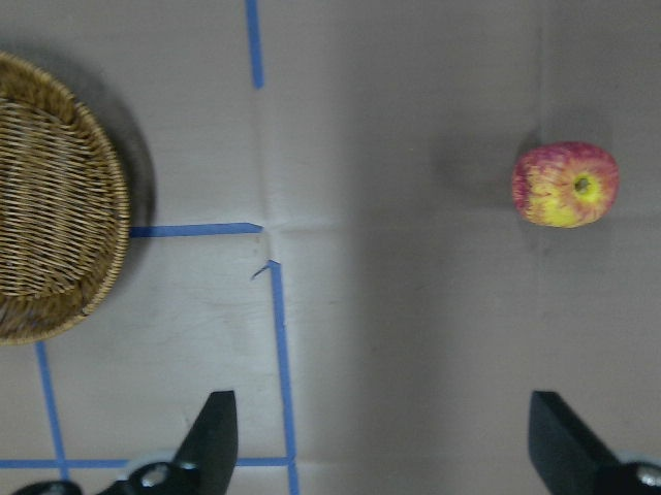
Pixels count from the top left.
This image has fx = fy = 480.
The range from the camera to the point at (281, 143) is 42.3cm.
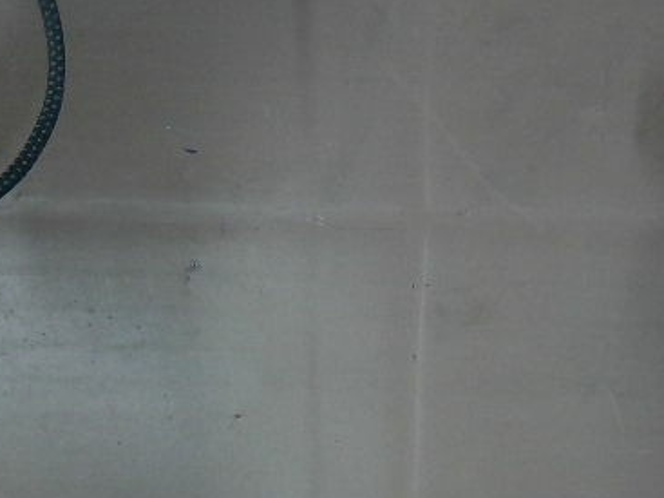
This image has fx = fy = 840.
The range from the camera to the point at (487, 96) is 42.6cm.
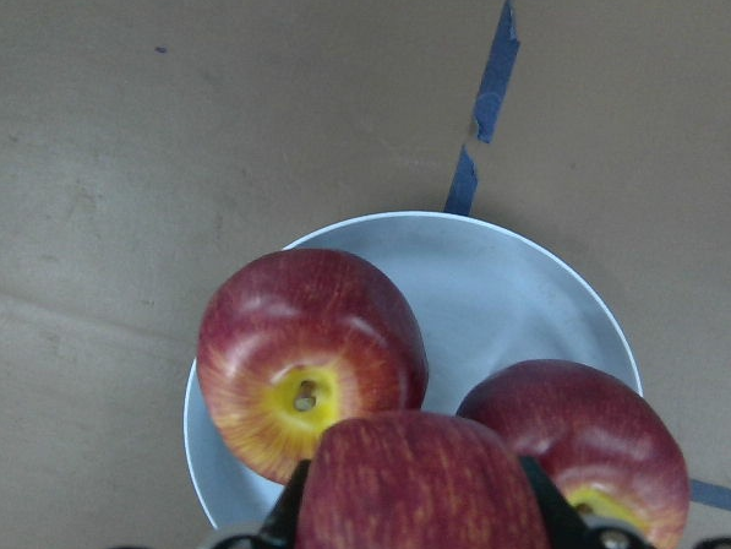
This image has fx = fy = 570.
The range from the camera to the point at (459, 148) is 22.4cm.
